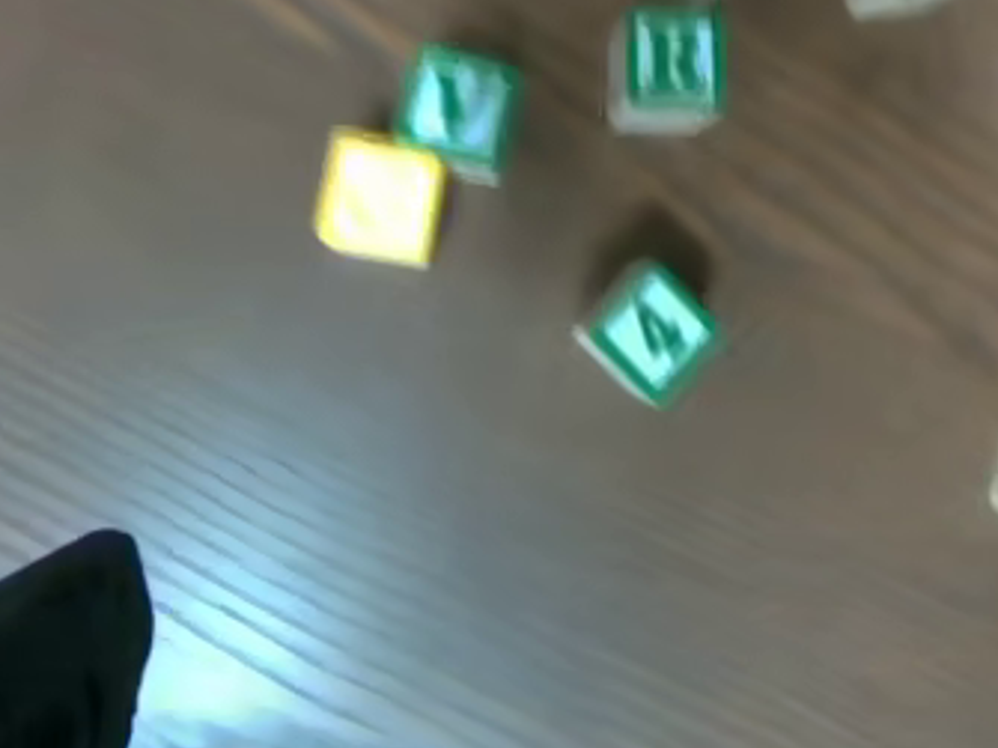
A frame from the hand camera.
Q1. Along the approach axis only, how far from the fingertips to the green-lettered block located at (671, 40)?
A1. 21.3 centimetres

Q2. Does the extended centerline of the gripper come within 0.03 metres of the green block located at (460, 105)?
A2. No

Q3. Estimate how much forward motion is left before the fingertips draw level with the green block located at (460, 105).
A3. 19.3 centimetres

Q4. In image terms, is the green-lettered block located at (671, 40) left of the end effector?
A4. No

